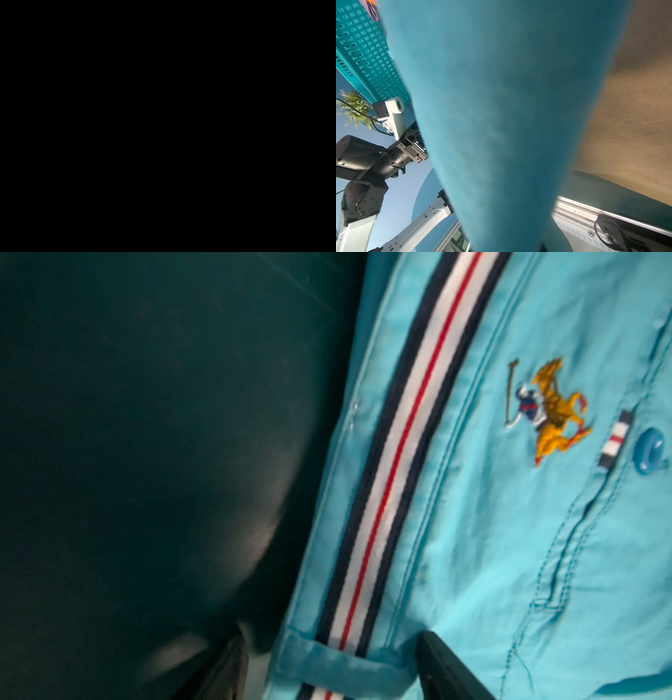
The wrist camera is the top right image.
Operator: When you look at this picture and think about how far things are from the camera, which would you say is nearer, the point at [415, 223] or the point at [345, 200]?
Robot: The point at [345, 200]
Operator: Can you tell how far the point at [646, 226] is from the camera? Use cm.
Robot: 17.5 cm
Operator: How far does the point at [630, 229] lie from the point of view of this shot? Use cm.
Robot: 19.3 cm
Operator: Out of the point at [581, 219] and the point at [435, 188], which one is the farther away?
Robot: The point at [435, 188]
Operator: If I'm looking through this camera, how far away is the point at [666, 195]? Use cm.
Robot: 13.6 cm
